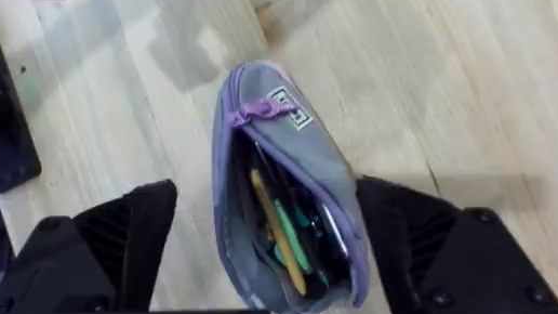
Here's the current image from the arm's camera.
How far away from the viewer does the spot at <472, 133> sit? 346 millimeters
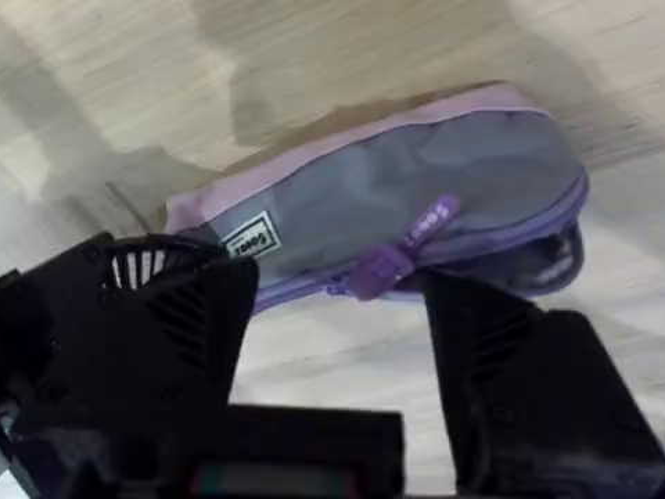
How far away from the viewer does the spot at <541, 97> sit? 260 millimeters
